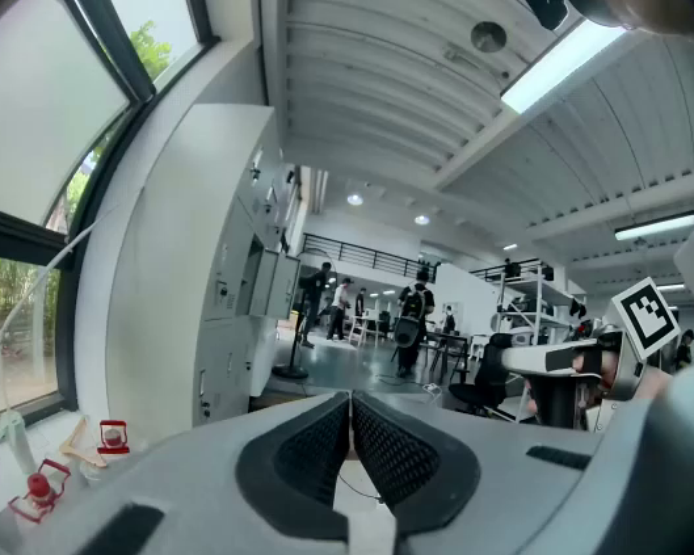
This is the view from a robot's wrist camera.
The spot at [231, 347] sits 835 millimetres from the camera.
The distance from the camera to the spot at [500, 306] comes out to 2339 millimetres.
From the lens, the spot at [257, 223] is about 932 millimetres away.
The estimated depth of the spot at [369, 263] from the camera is 4947 millimetres.
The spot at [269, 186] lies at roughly 965 millimetres from the camera.
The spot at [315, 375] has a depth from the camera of 2144 millimetres.
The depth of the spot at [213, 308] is 613 millimetres.
